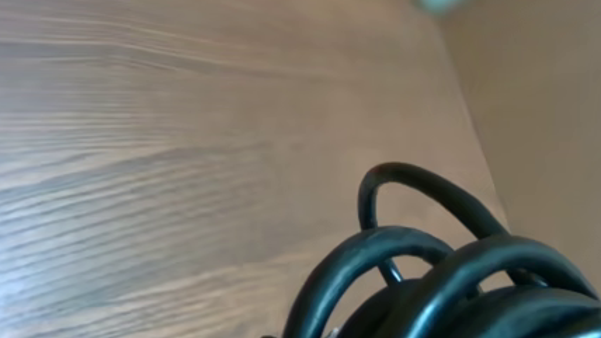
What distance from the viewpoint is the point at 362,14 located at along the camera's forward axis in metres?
0.722

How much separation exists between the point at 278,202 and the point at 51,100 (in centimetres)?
22.9

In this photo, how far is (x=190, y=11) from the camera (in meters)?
0.500

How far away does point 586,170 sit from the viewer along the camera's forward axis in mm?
724

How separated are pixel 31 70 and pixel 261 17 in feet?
0.917

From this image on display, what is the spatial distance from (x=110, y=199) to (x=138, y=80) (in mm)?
120

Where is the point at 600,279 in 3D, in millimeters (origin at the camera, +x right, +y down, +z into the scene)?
(490, 181, 717)

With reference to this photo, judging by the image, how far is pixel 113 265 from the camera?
35.8 cm

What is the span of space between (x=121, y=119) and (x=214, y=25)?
168 millimetres

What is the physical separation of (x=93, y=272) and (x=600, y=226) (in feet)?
2.424

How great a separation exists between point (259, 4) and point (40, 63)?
27.8cm

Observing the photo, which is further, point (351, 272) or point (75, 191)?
point (75, 191)

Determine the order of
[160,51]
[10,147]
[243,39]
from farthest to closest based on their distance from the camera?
[243,39], [160,51], [10,147]

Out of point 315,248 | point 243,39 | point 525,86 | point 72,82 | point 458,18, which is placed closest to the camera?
point 72,82

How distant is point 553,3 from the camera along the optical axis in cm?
74.4

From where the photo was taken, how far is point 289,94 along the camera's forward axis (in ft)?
1.821

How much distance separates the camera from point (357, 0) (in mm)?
725

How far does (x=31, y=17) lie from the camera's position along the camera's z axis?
15.26 inches

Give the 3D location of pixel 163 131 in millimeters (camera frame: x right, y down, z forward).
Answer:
(-127, -34, 429)

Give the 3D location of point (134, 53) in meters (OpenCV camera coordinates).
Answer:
(-0.155, -0.107, 0.438)

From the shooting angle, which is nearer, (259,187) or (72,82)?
(72,82)

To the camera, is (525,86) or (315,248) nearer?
(315,248)

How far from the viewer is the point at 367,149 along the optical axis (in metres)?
0.616
